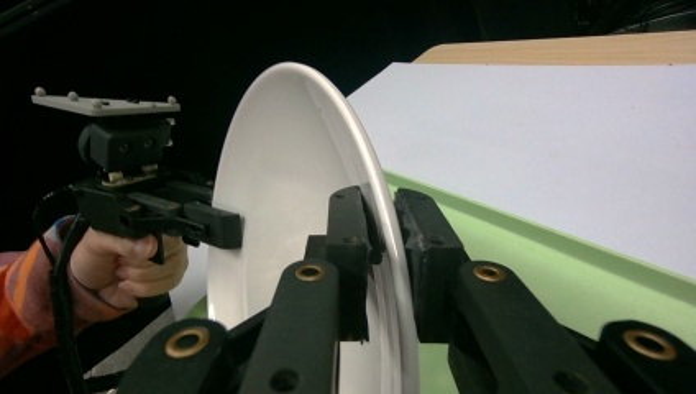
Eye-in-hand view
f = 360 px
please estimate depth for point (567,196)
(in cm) 27.0 centimetres
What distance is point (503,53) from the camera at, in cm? 52.4 centimetres
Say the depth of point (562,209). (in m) 0.263 metres
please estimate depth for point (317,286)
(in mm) 64 millimetres
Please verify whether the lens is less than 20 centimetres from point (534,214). No
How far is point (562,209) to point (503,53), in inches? 13.7 inches
